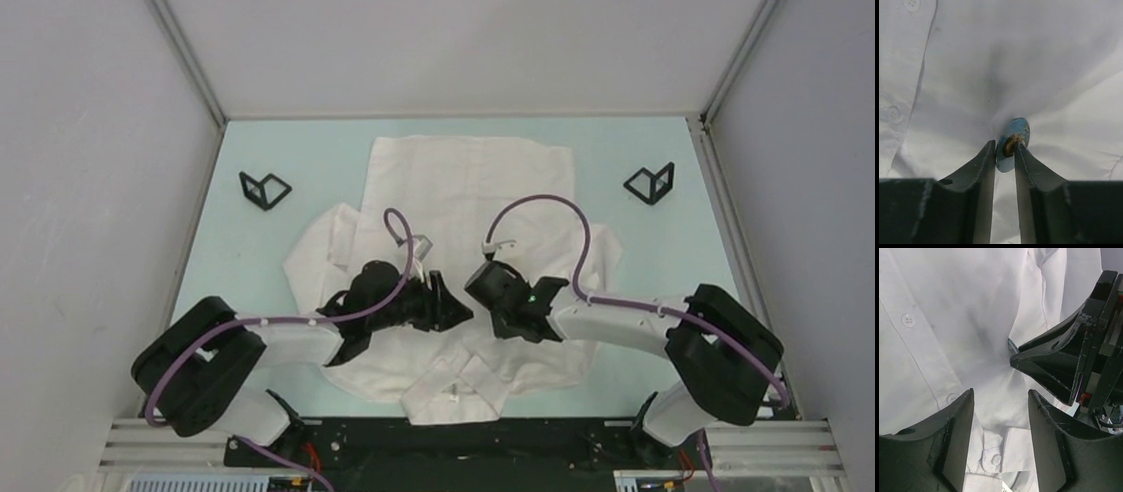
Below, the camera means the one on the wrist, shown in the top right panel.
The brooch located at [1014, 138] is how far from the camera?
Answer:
Maybe 14.4 cm.
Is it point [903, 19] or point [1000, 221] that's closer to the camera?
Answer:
Going with point [903, 19].
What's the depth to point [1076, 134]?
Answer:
The depth is 14.9 cm.
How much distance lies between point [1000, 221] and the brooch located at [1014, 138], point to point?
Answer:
Best guess: 7.8 cm.
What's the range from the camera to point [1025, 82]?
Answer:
I'd estimate 14.6 cm.
